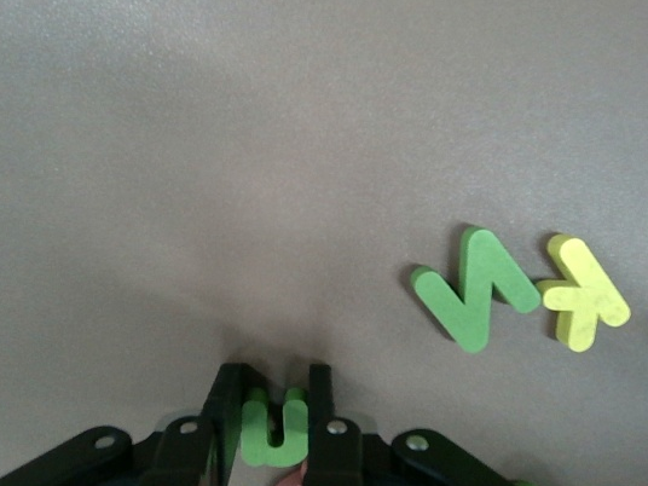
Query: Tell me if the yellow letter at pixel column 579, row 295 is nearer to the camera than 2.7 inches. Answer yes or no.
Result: No
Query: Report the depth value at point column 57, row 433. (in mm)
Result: 160
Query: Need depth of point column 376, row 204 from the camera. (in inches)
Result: 6
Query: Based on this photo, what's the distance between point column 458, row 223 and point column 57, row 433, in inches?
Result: 6
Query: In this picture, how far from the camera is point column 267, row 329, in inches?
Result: 6
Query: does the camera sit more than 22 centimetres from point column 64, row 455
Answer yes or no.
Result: No
